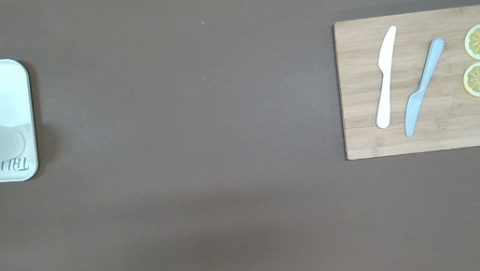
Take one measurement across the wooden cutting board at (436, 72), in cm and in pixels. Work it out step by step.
Real span ≈ 24.0 cm
Endpoints: (429, 11), (445, 148)
Apparent span = √((445 − 429)² + (148 − 11)²) = 138 px
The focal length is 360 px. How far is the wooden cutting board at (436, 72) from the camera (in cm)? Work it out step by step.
Distance = focal length × real span ÷ apparent span = 360 × 24.0 ÷ 138 = 62.6 cm
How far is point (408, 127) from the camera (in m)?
0.631
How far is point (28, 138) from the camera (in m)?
0.657
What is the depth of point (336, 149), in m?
0.651
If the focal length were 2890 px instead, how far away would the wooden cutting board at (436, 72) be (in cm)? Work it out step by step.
Distance = focal length × real span ÷ apparent span = 2890 × 24.0 ÷ 138 = 502.6 cm
